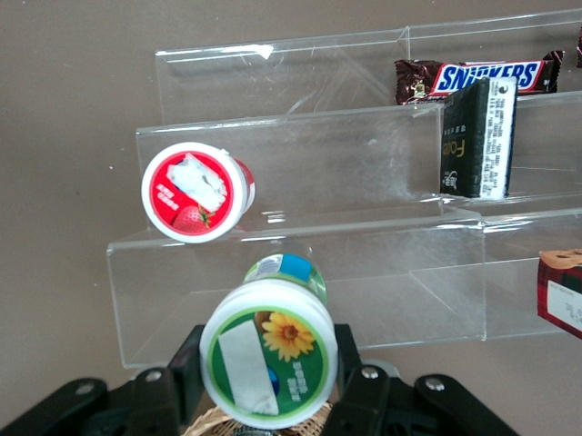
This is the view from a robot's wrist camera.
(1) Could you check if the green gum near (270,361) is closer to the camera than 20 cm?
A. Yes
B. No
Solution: A. Yes
